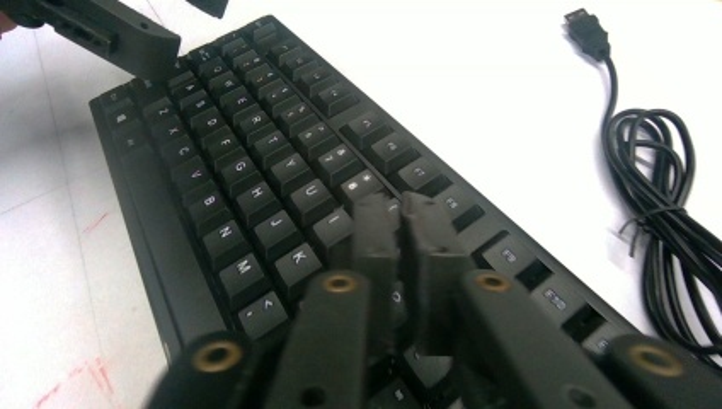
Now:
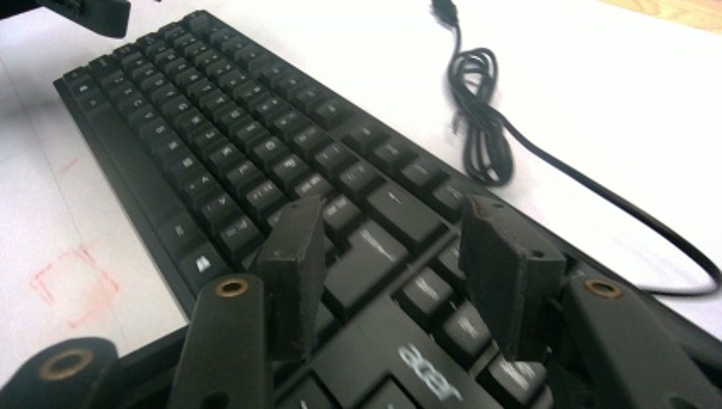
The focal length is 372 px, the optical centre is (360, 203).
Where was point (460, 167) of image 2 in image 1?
[639, 312]
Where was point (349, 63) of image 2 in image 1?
[457, 107]
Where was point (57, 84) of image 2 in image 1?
[93, 105]
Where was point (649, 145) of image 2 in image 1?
out of view
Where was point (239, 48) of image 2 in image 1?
[316, 79]
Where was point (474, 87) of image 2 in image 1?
[646, 168]
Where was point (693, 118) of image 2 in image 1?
out of view
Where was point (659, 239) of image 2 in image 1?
out of view
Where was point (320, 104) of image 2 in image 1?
[433, 189]
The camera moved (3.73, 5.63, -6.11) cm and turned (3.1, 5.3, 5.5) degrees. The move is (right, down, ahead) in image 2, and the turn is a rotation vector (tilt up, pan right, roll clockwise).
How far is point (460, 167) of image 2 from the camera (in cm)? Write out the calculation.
In image 1: (639, 312)
Lens distortion: small
With the camera's turn undone = (639, 312) rotated by (-3.1, -5.3, -5.5) degrees = (602, 302)
Shift in x = 602 - 460 = 142 px
Pixels from centre = 602 - 360 = 242 px
Depth = (focal length * move right - pixels from centre * move ahead) / shift = (372 * 3.73 - 242 * (-6.11)) / 142 = (1387.56 - (-1478.62)) / 142 = 2866.18 / 142 = 20.2 cm
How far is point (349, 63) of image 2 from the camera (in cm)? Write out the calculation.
In image 1: (457, 107)
Lens distortion: small
With the camera's turn undone = (457, 107) rotated by (-3.1, -5.3, -5.5) degrees = (412, 123)
Shift in x = 412 - 349 = 63 px
Pixels from centre = 412 - 360 = 52 px
Depth = (focal length * move right - pixels from centre * move ahead) / shift = (372 * 3.73 - 52 * (-6.11)) / 63 = (1387.56 - (-317.72)) / 63 = 1705.28 / 63 = 27.1 cm
